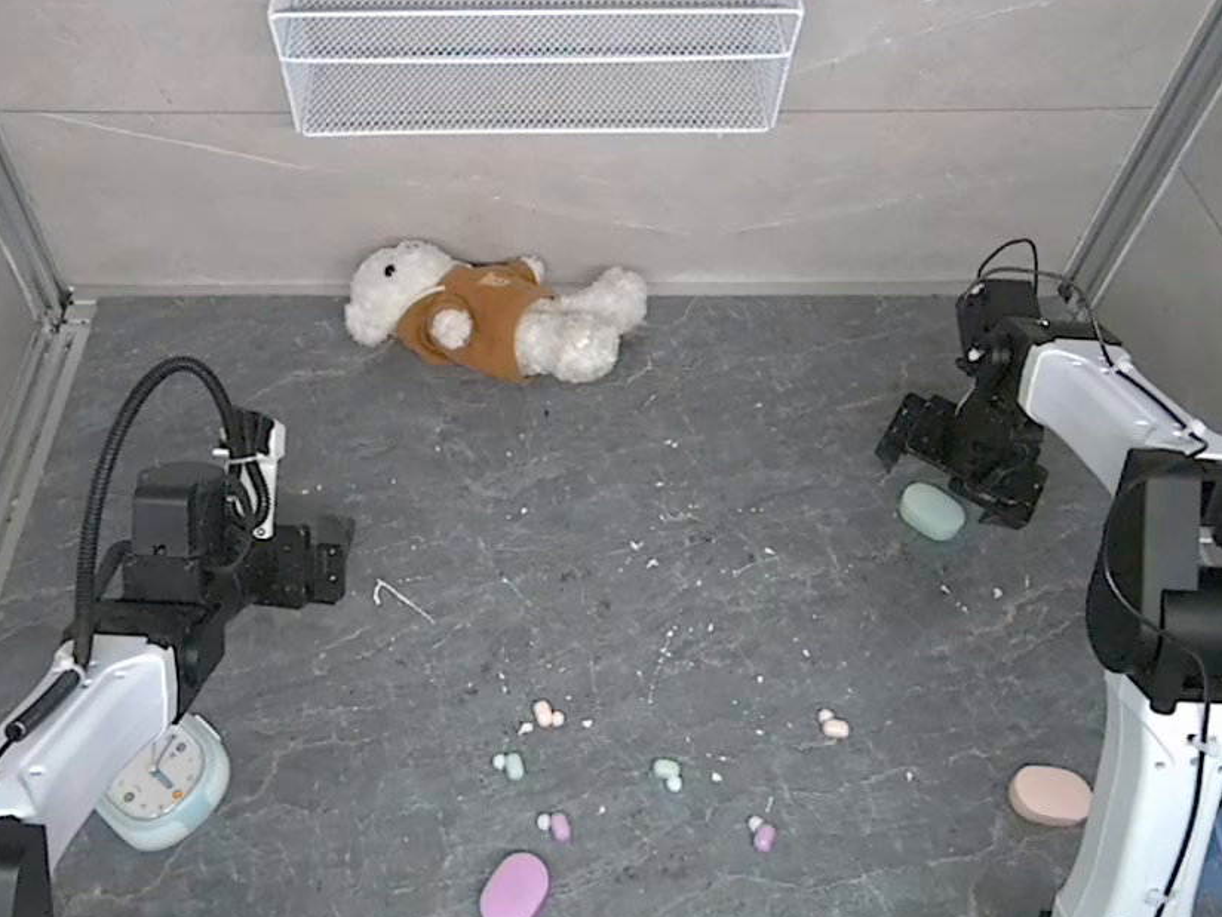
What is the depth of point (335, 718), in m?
0.916
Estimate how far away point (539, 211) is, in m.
1.183
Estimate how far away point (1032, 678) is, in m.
0.944
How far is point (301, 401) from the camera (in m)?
1.139
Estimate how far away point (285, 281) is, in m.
1.257
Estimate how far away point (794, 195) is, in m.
1.170
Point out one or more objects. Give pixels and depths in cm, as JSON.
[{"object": "white wire mesh basket", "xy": [421, 49], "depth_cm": 95.8}, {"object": "white teddy bear brown hoodie", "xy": [500, 313], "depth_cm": 109.2}, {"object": "purple earbud case", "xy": [516, 889], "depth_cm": 80.8}]
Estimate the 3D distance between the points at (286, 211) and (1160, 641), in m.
0.905
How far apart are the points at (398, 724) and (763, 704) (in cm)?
31.1
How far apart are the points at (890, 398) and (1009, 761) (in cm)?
39.0
